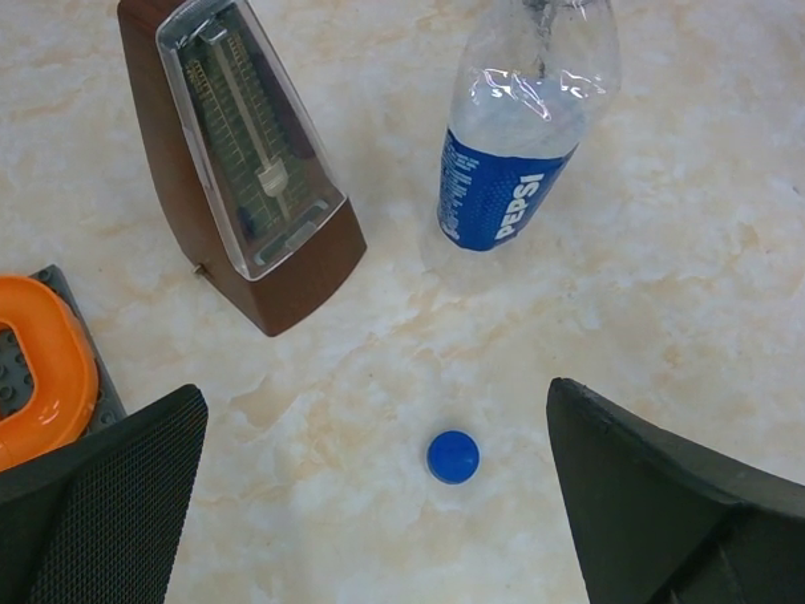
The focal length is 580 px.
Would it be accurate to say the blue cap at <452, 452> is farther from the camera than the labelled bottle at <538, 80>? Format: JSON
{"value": "yes"}
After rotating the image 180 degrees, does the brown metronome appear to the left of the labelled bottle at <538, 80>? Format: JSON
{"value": "no"}
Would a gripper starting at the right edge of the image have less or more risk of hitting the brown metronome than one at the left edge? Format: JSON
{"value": "less"}
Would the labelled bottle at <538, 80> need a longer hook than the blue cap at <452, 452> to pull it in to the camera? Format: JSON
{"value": "no"}
